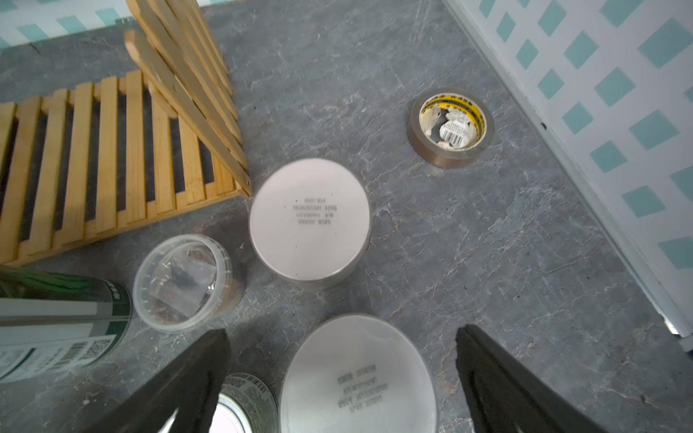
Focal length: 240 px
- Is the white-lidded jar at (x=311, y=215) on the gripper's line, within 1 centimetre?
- no
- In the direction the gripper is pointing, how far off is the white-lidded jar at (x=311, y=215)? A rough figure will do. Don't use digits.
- nine centimetres
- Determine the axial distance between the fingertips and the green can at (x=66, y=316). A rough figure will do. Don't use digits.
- seven centimetres
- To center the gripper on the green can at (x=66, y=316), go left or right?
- left
